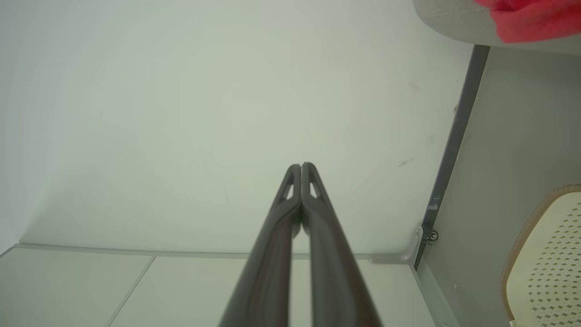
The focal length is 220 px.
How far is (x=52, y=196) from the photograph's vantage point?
0.94 meters

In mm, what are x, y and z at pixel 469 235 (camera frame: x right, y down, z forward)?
(592, 179, 733)

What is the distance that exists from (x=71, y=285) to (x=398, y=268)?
141.2cm

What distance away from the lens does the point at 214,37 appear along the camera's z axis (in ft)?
1.99

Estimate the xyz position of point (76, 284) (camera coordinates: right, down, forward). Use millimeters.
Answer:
(-912, 438, 919)

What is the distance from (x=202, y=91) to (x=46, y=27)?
460 mm

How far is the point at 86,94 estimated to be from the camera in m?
0.69

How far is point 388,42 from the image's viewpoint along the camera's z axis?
61.0 centimetres

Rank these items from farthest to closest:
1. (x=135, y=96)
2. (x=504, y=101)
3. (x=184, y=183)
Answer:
(x=184, y=183), (x=135, y=96), (x=504, y=101)

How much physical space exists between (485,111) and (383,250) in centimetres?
68.6

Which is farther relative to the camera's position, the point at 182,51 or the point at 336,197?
the point at 336,197

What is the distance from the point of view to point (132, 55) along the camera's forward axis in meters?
0.63

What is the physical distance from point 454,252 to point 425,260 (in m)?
0.22

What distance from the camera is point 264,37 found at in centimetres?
60.9

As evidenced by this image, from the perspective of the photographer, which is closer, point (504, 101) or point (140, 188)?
point (504, 101)

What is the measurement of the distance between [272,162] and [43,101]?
2.579 ft

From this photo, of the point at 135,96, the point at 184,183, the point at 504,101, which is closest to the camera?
the point at 504,101

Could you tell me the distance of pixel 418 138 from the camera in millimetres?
758

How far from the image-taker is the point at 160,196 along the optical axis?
913 millimetres

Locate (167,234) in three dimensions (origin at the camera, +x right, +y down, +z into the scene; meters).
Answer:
(-0.568, 0.247, 1.035)

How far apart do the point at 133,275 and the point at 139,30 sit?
3.077 ft

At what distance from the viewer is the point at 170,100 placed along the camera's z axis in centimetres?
70.4

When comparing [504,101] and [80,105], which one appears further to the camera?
[80,105]
